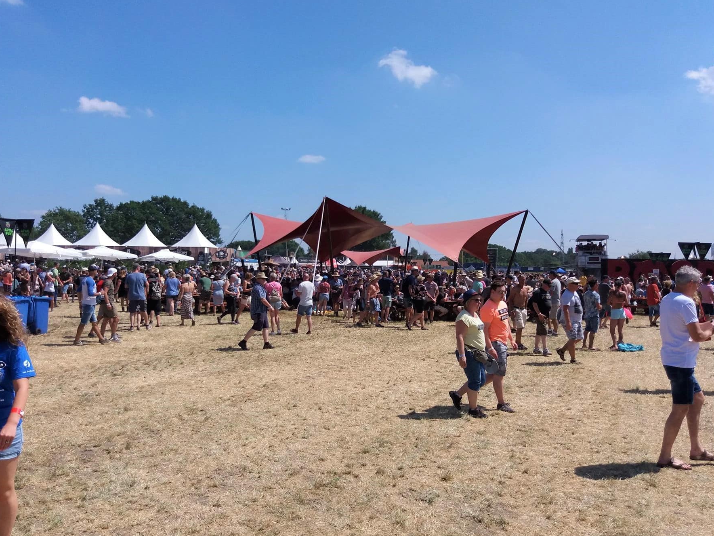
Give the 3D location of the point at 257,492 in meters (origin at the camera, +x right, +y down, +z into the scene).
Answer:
(-0.77, 1.73, 4.24)

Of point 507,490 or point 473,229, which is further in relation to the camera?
point 473,229

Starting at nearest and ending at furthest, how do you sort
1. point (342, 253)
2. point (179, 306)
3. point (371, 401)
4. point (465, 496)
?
point (465, 496) → point (371, 401) → point (179, 306) → point (342, 253)

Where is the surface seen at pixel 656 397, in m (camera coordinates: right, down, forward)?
(3.86, 1.67, 7.28)

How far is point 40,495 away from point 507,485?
360 centimetres

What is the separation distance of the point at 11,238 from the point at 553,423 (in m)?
31.2

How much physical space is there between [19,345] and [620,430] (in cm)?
556

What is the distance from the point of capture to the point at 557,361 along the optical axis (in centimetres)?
1004

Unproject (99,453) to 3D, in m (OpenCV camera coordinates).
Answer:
(-2.37, 1.71, 5.03)

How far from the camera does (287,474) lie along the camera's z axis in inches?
182

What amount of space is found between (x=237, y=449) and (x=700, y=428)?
478cm

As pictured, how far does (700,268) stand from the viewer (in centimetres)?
2344

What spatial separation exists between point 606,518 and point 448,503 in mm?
1068

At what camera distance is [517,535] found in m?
3.62

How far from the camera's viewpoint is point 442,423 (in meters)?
6.09

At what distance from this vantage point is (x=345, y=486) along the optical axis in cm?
437

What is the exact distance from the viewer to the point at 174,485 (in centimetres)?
435

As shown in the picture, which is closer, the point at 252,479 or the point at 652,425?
the point at 252,479

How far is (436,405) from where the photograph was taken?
272 inches

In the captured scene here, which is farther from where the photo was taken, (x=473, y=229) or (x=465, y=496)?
(x=473, y=229)

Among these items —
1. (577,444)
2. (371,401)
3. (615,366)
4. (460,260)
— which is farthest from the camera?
(460,260)

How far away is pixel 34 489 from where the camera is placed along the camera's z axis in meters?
4.20

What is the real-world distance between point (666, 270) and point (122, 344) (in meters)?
21.6
